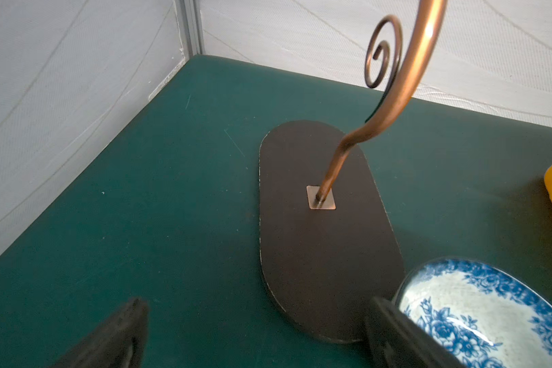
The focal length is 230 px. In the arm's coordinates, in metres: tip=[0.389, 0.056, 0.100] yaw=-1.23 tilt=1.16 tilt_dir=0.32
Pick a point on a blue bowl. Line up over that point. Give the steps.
Blue bowl: pixel (486, 317)
Where the gripper would land: (252, 341)
Offset right in the image ≈ 0.156 m
Offset up in the image ≈ 0.010 m
Image right, in the arm's axes = (cos(yaw), sin(yaw)) = (cos(-1.23), sin(-1.23)) = (0.334, -0.942)
Image up, in the arm's axes = (-sin(yaw), cos(yaw)) = (0.942, 0.334)
Move = offset right · image right + offset up · image up = 0.156 · (0.334, -0.942) + 0.010 · (0.942, 0.334) = (0.062, -0.144) m
Target = tip + move = (0.389, 0.056) + (0.062, -0.144) = (0.451, -0.088) m
Length of the move = √(0.062² + (-0.144)²) = 0.157 m
Already lined up (within 0.02 m)? 0.157 ≥ 0.02, so no
